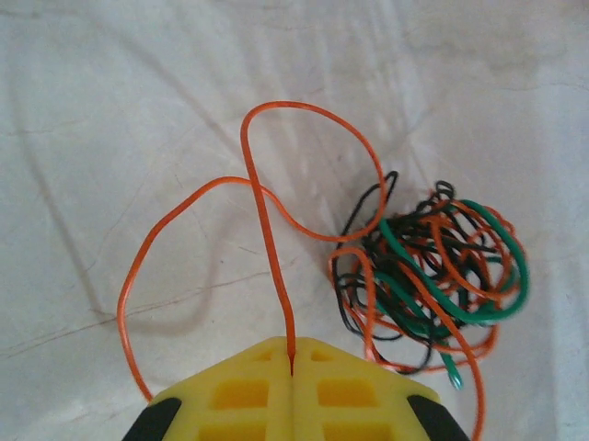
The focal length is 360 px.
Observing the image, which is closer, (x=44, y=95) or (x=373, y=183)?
(x=44, y=95)

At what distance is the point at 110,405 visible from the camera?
10.4 centimetres

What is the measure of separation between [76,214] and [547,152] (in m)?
0.263

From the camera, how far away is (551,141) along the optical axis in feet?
0.758

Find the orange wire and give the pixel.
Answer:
(262, 211)

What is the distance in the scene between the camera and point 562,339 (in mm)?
271

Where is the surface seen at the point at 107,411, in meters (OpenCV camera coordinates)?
(-0.053, 0.055, 0.103)

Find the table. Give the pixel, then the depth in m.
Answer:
(111,110), 0.097 m

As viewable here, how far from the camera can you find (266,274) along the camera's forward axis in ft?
0.418

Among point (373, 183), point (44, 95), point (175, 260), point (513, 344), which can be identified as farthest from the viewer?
point (513, 344)

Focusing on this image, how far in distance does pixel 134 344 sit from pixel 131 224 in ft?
0.117

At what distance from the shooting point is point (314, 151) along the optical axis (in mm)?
133

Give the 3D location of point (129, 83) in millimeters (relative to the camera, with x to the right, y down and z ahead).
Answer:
(-44, -38, 98)

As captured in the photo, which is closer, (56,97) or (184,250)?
(56,97)

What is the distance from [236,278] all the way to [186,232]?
0.024 m

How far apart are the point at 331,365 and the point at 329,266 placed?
68 mm

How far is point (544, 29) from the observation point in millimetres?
212

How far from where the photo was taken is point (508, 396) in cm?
23.3

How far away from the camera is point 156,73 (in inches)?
4.01
